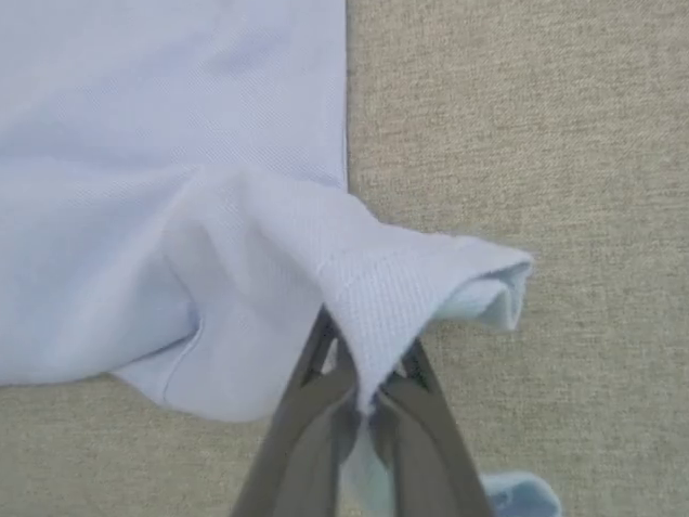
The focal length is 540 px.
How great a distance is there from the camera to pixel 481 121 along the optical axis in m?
0.163

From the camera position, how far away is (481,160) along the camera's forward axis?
162mm

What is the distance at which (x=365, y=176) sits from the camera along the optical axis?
0.172 metres

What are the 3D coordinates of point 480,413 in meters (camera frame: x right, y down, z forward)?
(0.041, 0.047, 0.162)

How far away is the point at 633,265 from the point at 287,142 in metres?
0.112

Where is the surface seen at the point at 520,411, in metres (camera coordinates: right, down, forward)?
(0.053, 0.046, 0.159)

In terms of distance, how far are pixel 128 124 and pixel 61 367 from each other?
3.46 inches

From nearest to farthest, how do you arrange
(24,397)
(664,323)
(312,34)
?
(664,323), (312,34), (24,397)

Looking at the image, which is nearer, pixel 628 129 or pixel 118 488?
pixel 628 129

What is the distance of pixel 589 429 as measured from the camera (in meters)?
0.154

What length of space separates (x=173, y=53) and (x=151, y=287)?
0.093 meters

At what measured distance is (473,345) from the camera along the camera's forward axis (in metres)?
0.161

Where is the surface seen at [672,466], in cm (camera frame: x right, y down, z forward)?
(9.2, 5.9, 14.9)

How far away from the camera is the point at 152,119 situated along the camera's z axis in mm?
191

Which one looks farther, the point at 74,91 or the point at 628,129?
the point at 74,91

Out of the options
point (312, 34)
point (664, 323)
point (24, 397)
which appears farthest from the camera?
point (24, 397)

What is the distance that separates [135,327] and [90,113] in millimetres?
81

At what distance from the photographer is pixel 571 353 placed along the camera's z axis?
0.510 feet

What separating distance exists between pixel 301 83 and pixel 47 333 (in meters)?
0.120

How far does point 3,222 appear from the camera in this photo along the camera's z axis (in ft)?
0.566

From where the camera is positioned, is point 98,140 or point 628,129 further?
point 98,140

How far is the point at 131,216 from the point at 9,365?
7.0 cm

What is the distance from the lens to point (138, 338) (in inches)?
6.85
